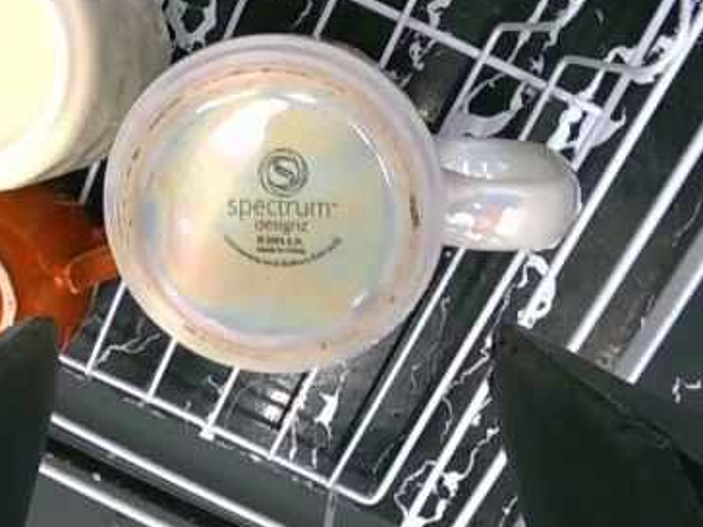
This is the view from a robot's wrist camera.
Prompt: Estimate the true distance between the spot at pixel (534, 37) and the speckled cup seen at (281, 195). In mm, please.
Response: 166 millimetres

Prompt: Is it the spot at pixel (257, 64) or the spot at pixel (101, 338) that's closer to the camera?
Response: the spot at pixel (257, 64)

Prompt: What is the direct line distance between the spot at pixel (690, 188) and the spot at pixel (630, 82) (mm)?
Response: 50 millimetres

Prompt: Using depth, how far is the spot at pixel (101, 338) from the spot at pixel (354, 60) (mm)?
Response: 208 millimetres

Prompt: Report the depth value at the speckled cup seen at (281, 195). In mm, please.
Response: 185 millimetres

